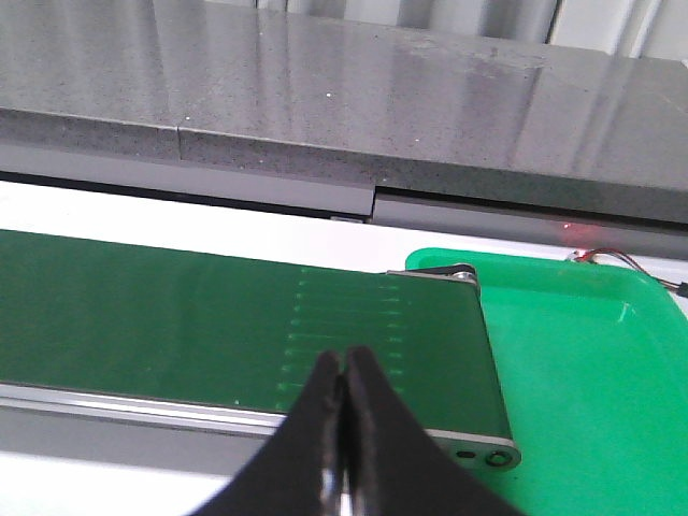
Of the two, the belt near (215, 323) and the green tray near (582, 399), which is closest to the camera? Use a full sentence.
The belt near (215, 323) and the green tray near (582, 399) differ in depth, and the closer of them is the belt.
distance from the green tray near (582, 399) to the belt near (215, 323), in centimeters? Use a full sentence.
distance from the green tray near (582, 399) to the belt near (215, 323) is roughly 30.2 centimeters
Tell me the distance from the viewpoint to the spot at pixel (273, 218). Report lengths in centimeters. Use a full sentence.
The spot at pixel (273, 218) sits 61.0 centimeters from the camera.
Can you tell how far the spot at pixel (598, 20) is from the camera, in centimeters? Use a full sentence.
The estimated depth of the spot at pixel (598, 20) from the camera is 101.7 centimeters.
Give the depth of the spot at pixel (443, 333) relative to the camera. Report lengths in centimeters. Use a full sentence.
Seen from the camera, the spot at pixel (443, 333) lies at a depth of 38.9 centimeters.
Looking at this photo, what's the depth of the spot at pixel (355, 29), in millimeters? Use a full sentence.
The camera is separated from the spot at pixel (355, 29) by 985 millimeters.
